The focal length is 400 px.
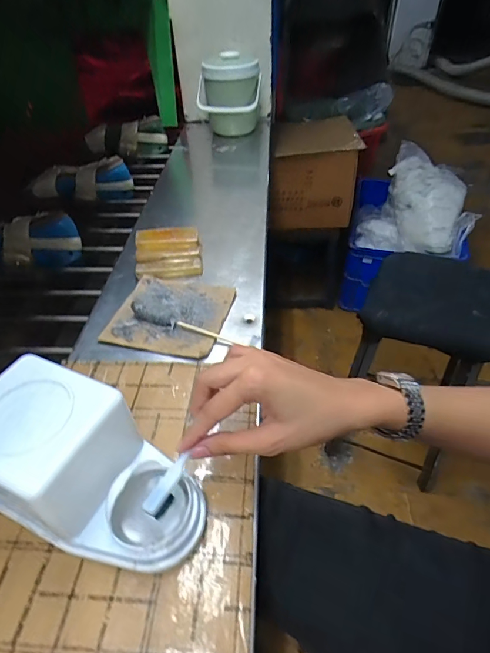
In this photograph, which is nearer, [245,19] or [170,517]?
[170,517]

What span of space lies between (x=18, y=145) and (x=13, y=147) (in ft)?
0.060

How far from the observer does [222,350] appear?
48.4 centimetres

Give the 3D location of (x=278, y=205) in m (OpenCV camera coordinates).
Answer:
(0.118, -0.422, 1.398)

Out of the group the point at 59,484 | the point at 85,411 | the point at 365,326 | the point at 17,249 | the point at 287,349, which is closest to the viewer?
the point at 59,484

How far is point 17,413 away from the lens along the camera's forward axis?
0.302 metres

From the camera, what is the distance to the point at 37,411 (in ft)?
0.994

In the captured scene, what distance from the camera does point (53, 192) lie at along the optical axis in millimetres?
893

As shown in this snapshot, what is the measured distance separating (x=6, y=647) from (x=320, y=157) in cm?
129.4

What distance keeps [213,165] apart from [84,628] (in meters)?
0.971

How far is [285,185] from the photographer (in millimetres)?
1327

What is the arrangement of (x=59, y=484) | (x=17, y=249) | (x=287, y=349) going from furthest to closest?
(x=287, y=349), (x=17, y=249), (x=59, y=484)

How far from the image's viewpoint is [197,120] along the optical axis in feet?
3.746

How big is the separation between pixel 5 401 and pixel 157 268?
1.094 ft

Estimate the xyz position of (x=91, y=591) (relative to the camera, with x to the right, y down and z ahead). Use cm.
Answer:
(-11.6, 20.1, 30.3)

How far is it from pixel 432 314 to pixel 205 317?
0.551 m

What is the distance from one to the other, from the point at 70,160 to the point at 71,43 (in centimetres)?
36.1

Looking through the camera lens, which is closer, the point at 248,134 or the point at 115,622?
the point at 115,622

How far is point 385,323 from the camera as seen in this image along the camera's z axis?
0.835 m

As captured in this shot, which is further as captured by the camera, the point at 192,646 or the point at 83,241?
the point at 83,241

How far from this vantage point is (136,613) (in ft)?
0.959

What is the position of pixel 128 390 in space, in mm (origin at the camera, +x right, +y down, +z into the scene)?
(-129, 71, 442)

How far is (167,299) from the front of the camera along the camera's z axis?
0.558m
